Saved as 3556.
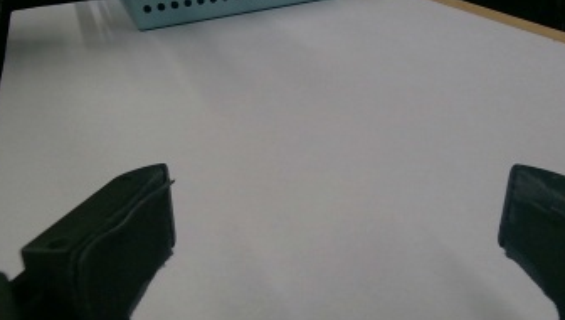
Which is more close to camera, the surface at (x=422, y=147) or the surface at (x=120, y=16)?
The surface at (x=422, y=147).
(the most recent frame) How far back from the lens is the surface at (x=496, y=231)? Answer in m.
0.184 meters.
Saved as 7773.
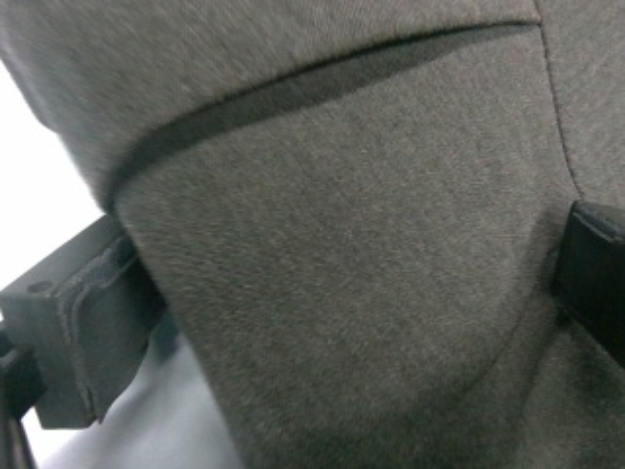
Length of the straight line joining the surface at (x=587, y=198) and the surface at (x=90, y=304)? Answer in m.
Just about 0.097 meters.
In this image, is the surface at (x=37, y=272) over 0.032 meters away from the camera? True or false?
true
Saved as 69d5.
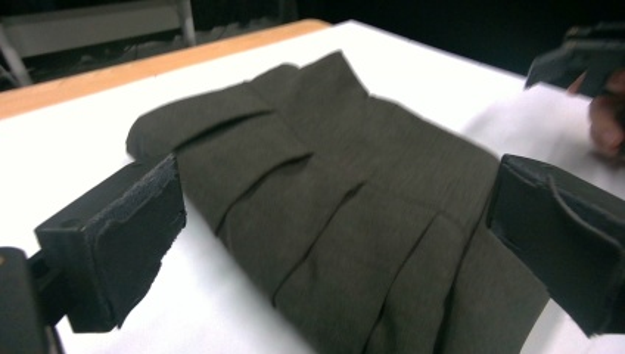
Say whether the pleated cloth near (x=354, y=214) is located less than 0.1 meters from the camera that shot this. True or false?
false
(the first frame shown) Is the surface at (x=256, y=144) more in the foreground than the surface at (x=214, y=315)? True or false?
false
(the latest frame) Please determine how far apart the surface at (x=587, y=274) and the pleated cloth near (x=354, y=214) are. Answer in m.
Looks like 0.130 meters.
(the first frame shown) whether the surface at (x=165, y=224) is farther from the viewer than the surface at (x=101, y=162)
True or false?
false
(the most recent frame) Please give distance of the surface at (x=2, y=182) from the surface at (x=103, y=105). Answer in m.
Straight line: 0.121 meters.
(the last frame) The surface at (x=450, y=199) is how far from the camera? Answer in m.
The surface at (x=450, y=199) sits about 0.197 meters away.
